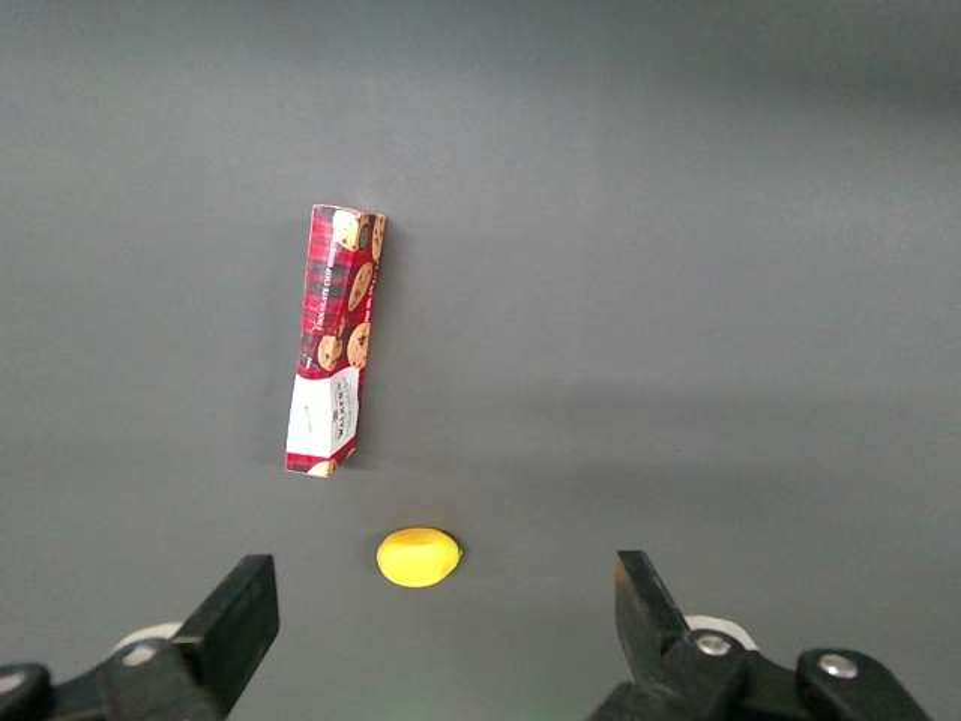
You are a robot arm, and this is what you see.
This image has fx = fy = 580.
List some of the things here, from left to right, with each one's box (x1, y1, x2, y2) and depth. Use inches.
1. red cookie box: [285, 204, 386, 476], 18.3 in
2. yellow lemon: [377, 527, 462, 587], 22.4 in

